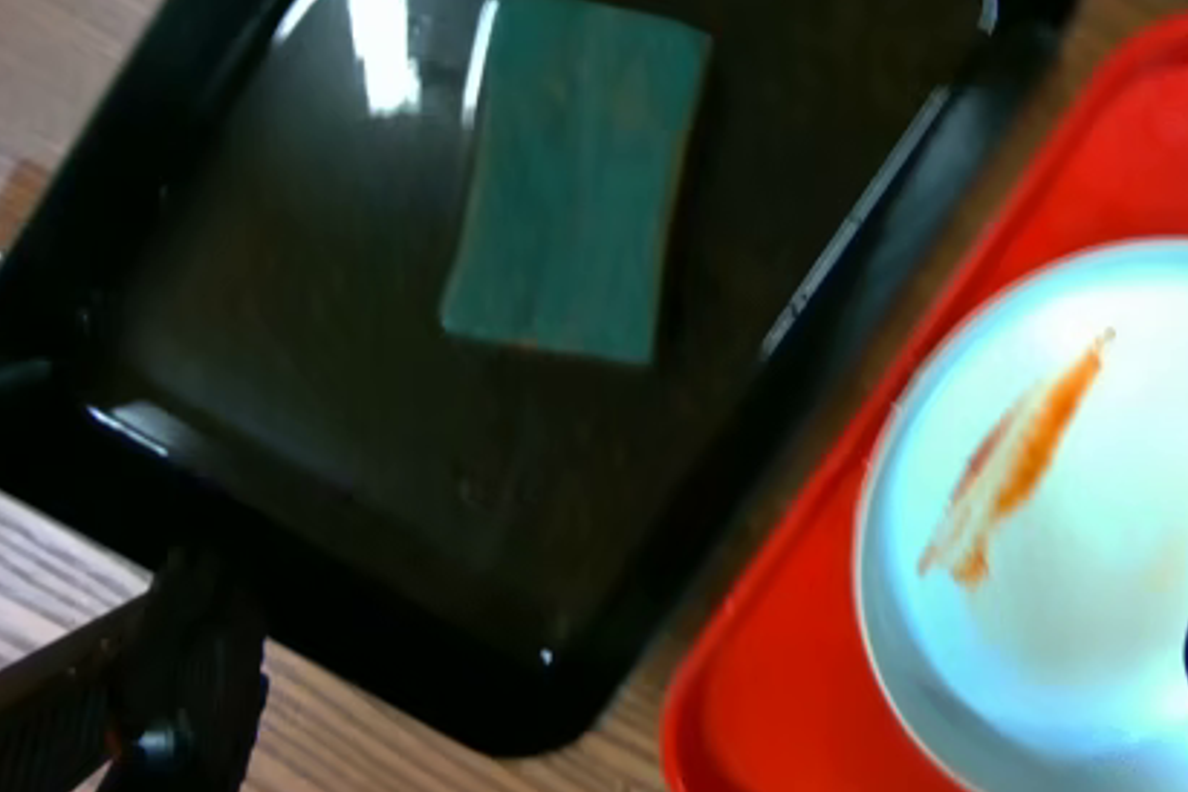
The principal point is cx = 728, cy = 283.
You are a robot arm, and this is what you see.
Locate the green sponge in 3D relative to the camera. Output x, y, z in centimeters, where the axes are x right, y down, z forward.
(-3.5, -5.1, 23.8)
